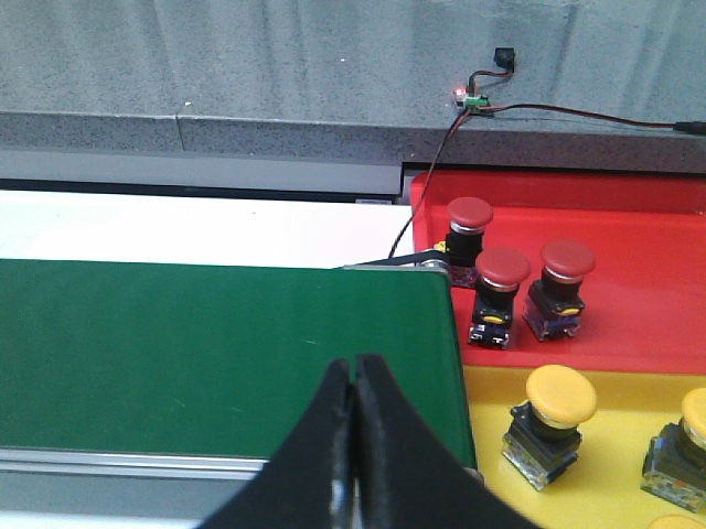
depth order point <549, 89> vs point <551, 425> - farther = Point <549, 89>.
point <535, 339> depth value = 16.9in.
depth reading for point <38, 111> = 20.6in.
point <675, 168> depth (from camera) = 20.6in.
